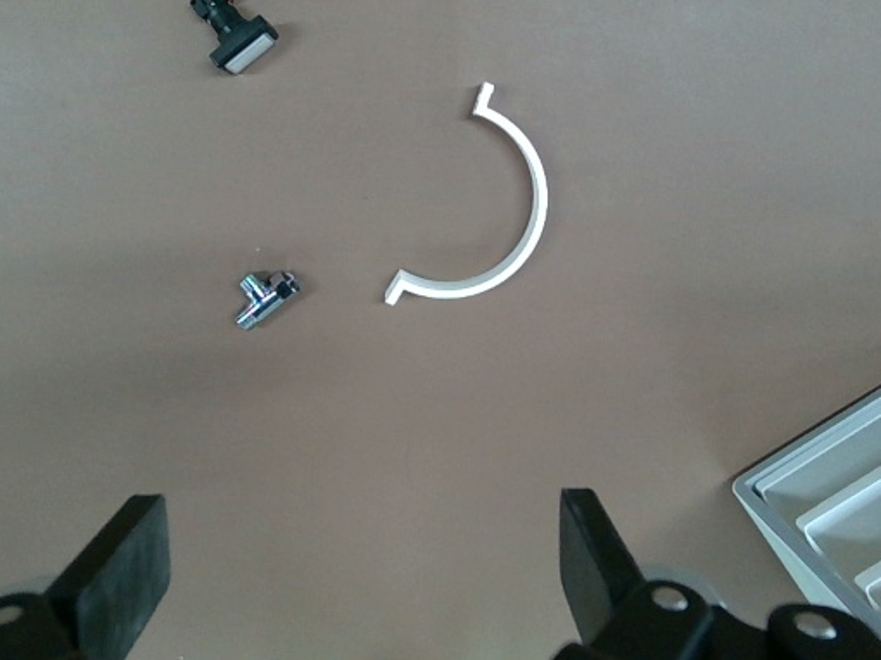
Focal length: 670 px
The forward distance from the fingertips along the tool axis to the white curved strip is thirty-nine centimetres.
